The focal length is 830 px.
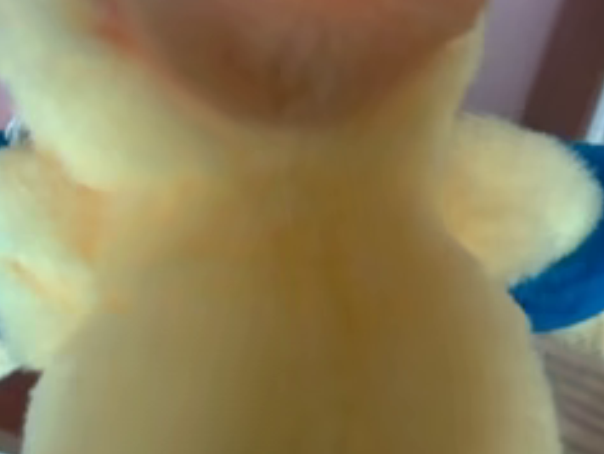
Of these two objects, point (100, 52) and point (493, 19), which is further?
point (493, 19)

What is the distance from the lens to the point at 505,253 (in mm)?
85

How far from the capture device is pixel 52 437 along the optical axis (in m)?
0.064

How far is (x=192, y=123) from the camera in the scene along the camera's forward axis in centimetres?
6.8

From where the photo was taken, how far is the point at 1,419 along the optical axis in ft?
0.779

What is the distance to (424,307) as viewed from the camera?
66 millimetres

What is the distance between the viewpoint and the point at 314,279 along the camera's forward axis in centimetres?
6.5

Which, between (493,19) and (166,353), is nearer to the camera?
(166,353)

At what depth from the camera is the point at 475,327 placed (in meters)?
0.067

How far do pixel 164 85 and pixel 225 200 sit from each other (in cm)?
1.1

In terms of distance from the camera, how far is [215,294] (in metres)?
0.065

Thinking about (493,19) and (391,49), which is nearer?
(391,49)

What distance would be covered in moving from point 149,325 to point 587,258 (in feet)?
0.159

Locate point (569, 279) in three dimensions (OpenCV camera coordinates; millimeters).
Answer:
(28, 6, 89)

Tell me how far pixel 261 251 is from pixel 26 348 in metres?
0.026

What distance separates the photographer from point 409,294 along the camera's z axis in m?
0.066

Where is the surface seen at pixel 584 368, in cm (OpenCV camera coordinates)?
(10.5, 5.3, 30.9)

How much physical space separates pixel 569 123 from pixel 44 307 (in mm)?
182

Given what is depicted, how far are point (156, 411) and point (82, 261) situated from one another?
0.017 meters

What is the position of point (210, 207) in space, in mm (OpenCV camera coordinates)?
(-8, -1, 68)

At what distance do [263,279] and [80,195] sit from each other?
20mm
